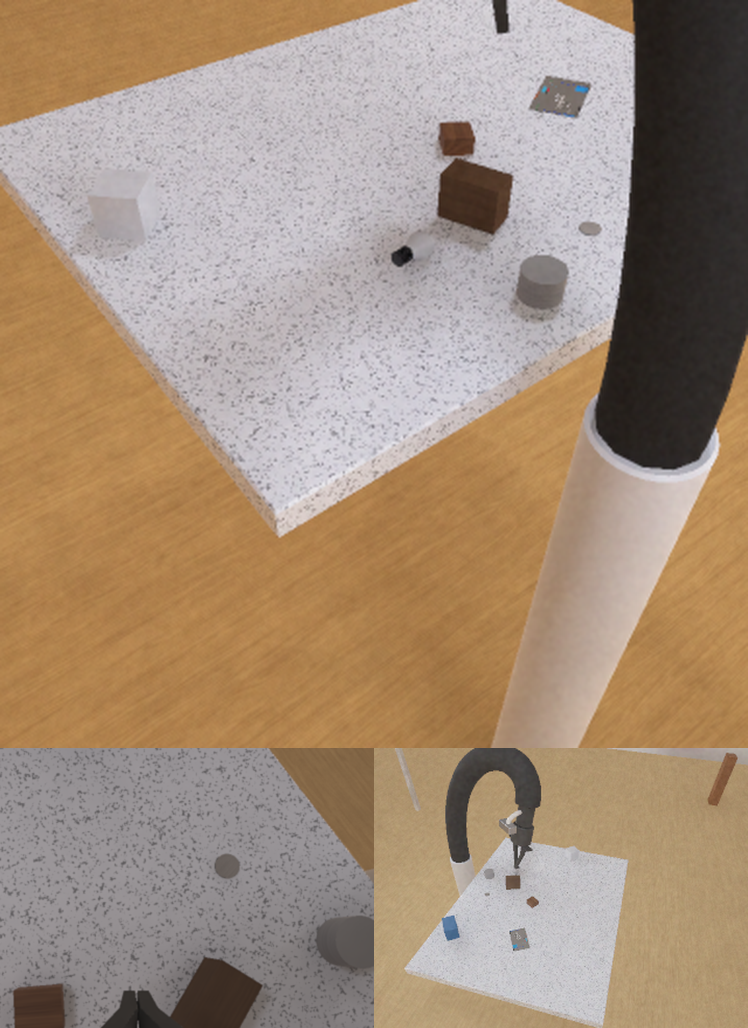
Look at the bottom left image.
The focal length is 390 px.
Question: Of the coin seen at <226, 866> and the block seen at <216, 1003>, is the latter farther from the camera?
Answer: Nope.

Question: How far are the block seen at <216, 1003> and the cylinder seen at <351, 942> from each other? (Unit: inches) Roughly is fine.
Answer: 5 inches.

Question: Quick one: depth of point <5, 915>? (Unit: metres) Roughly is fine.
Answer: 0.28 metres.

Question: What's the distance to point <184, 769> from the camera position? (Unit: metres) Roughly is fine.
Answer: 0.33 metres.

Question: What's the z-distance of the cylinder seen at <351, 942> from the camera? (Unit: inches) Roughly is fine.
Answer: 12 inches.

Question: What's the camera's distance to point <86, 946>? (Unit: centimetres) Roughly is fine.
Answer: 30 centimetres.

